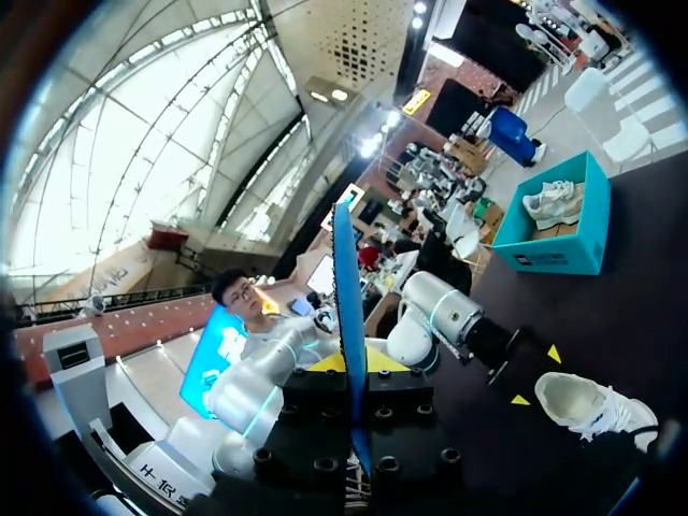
the point at 385,168 camera range ... 647 centimeters
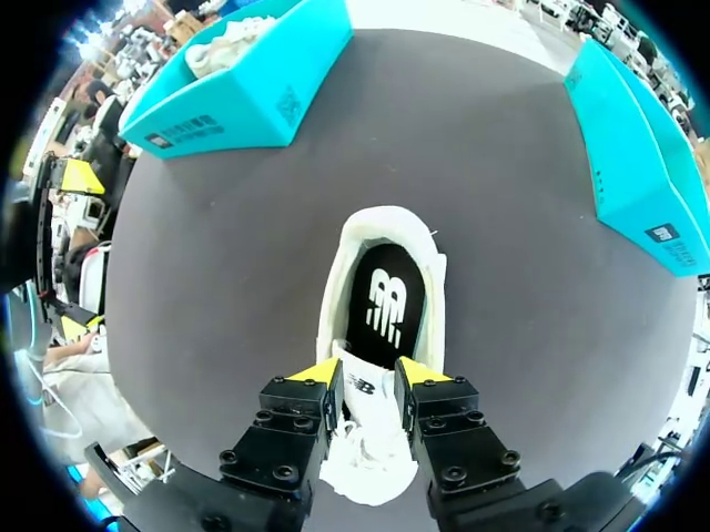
the point at 395,340 camera range ... 18 centimeters
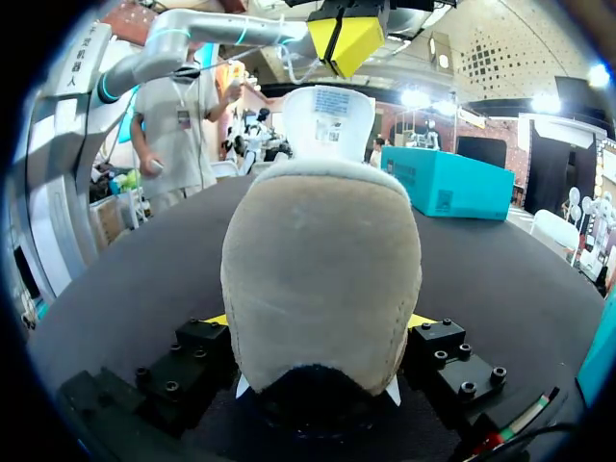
the point at 424,107 camera range ... 444 centimeters
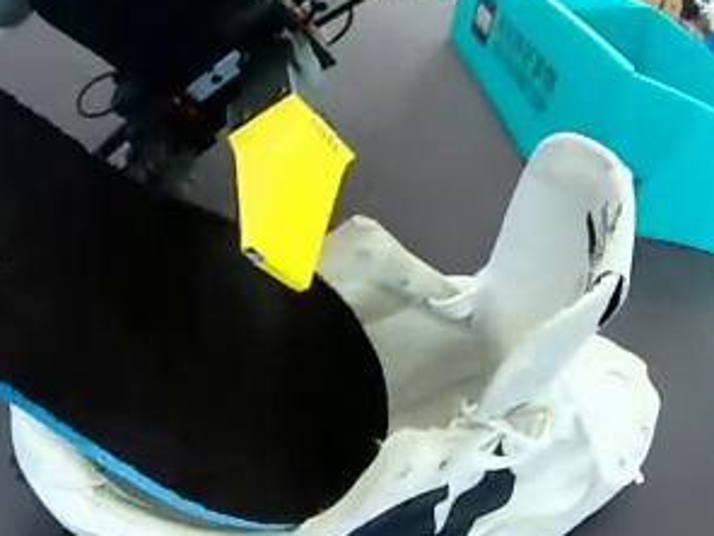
the point at 606,457 camera range ... 19 centimeters
